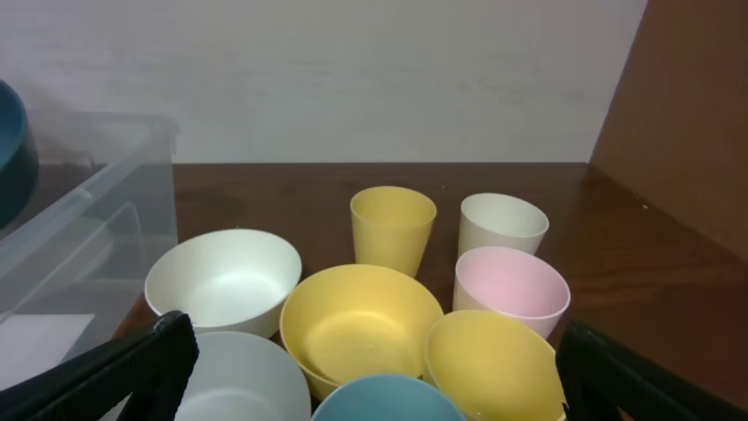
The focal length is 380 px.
Input: Would a 1 inch advance along the gripper axis leave the fingertips short of the level of the light blue cup at pixel [382, 397]?
Output: yes
Input: For the light blue cup at pixel [382, 397] to end up at the white bowl at pixel [224, 278], does it shift right or left?
Output: left
Input: If the light blue cup at pixel [382, 397] stays put, does the pink cup at pixel [510, 284] need a nudge closer to the camera or farther from the camera to meet it?
Output: closer
Input: To put the pink cup at pixel [510, 284] at the light blue cup at pixel [382, 397], which way in the frame must it move? Answer with up or down.
Output: down
Input: Given a maximum fingertip travel of 20 inches, is the yellow bowl at pixel [359, 315] within reach of the gripper?
Output: yes
